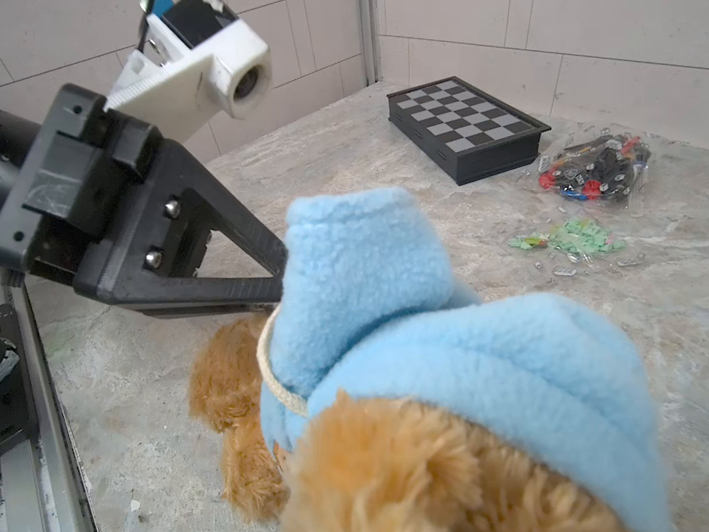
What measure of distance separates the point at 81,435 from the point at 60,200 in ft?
0.865

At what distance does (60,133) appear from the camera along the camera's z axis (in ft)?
0.437

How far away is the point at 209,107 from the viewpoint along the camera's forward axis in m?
0.207

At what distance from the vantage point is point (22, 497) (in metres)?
0.271

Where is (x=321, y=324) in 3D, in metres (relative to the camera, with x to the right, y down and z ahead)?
(-0.008, 0.014, 0.095)

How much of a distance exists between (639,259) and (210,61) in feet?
1.271

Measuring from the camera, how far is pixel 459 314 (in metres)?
0.090

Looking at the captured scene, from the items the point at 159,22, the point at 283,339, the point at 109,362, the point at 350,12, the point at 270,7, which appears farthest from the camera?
the point at 350,12

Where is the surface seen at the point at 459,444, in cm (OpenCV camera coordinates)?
(2.0, 3.3, 7.4)

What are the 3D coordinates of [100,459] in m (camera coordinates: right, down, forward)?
(-0.196, 0.140, 0.288)

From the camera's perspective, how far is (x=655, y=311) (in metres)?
0.323

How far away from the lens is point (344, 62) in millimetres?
847

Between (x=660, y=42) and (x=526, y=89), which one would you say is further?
(x=526, y=89)

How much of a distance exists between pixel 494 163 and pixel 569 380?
0.466m

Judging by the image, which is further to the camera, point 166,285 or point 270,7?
point 270,7

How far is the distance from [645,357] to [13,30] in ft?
2.563

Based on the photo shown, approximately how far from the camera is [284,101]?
79.2cm

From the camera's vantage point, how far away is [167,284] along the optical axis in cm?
15.6

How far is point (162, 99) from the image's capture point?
0.591 ft

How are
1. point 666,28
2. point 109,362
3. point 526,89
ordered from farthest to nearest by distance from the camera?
point 526,89, point 666,28, point 109,362

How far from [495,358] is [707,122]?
2.015ft

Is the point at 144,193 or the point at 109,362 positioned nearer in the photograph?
the point at 144,193

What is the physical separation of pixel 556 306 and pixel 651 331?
0.294m
